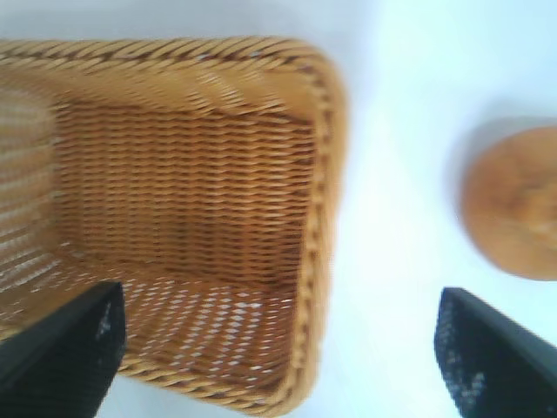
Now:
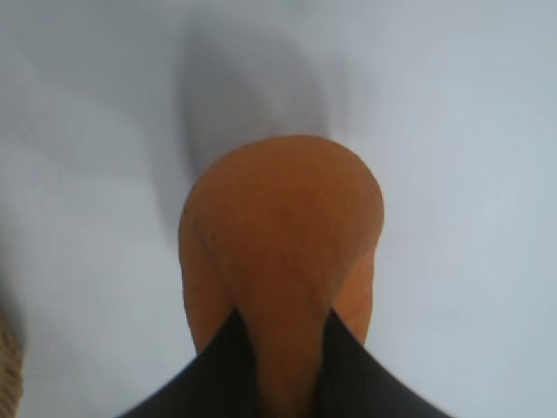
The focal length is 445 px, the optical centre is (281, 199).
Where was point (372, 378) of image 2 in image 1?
on the gripper
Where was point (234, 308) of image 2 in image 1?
on the gripper
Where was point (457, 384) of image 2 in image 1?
out of view
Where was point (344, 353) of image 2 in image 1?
on the gripper
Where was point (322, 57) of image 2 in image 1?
out of view
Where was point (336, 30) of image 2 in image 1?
out of view
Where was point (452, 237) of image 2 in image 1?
out of view
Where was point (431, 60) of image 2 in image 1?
out of view
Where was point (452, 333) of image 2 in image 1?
out of view
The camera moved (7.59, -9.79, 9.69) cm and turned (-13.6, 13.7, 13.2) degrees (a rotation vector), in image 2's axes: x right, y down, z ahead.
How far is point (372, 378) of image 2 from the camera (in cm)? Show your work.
Match in image 1: it moves with the camera, so can't triangulate
Depth by eye ≈ 7.6 cm
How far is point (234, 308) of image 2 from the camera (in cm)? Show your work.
Match in image 1: it moves with the camera, so can't triangulate
Depth by eye ≈ 10.1 cm
